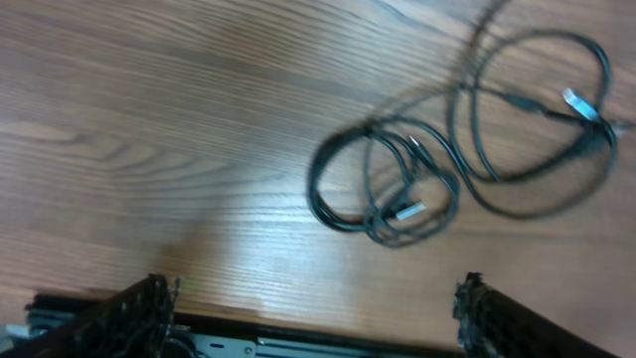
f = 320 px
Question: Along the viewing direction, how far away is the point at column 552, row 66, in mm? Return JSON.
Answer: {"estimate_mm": 267}

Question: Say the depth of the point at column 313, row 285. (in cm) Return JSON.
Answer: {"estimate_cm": 36.8}

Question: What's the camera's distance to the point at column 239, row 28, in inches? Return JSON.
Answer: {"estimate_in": 9.8}

